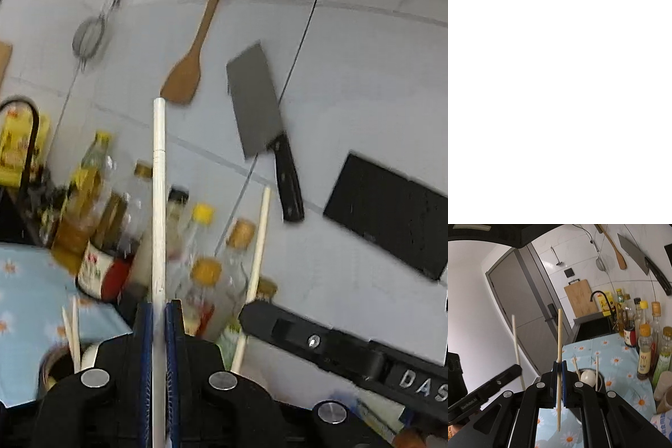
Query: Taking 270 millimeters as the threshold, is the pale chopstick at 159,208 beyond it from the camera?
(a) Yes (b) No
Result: (b) No
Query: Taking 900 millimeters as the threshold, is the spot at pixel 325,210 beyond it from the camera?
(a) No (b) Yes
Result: (a) No
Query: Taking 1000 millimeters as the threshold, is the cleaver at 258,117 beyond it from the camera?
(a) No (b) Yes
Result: (a) No
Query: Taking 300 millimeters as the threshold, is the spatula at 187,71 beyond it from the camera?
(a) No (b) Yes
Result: (b) Yes
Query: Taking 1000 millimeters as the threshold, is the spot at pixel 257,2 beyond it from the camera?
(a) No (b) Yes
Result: (a) No
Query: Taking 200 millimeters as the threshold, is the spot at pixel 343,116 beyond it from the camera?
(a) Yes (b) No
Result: (a) Yes
